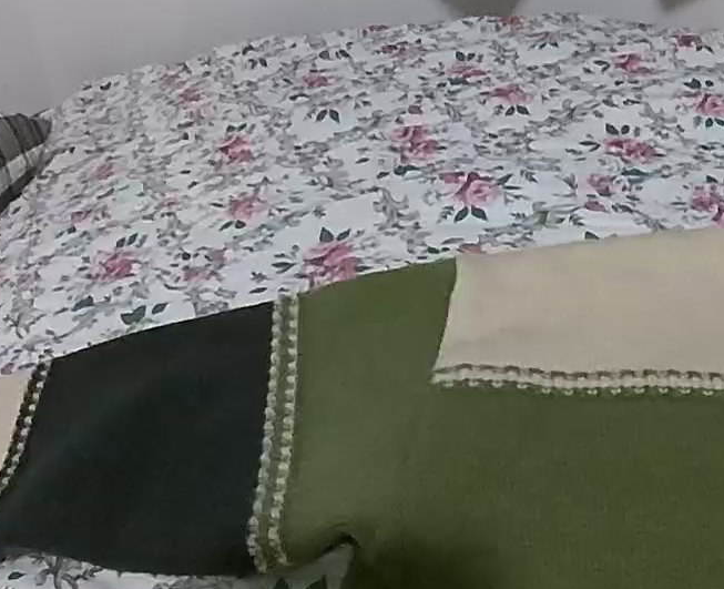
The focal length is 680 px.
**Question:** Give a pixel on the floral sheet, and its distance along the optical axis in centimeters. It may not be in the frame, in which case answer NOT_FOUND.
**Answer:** (480, 160), 45.1 cm

